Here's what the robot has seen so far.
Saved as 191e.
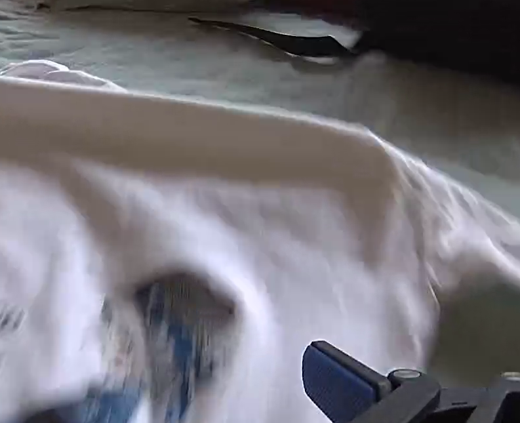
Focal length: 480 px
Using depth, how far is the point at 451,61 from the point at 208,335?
48.0 cm
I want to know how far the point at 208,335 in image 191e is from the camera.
21.2 cm
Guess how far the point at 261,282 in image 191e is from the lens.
23.8 cm
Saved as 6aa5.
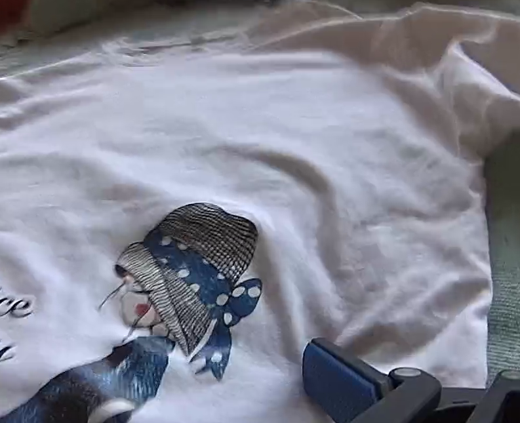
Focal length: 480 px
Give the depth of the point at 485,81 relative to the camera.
20.2 cm
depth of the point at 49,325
17.7 cm
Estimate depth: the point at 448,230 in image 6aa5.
17.1 cm
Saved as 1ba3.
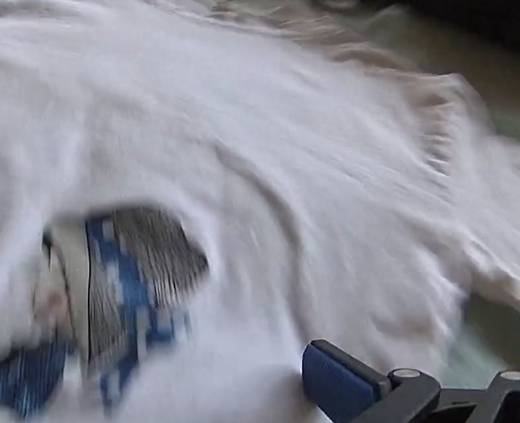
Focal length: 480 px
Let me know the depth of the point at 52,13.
31.2 cm
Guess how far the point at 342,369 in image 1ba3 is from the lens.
11.1 cm
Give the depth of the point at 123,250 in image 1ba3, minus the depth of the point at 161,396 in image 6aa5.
2.6 cm
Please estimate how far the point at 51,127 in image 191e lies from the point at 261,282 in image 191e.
18.7 cm
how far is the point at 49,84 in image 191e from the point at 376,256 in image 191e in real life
24.9 cm
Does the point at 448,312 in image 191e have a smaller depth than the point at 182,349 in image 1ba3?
no
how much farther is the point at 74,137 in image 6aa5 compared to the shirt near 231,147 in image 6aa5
5.6 cm
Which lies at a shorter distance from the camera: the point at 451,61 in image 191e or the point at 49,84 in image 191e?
the point at 49,84 in image 191e
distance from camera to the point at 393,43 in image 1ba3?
40.5 cm
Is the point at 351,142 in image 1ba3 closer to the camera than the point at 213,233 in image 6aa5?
no
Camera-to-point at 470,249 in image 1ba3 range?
19.9 cm
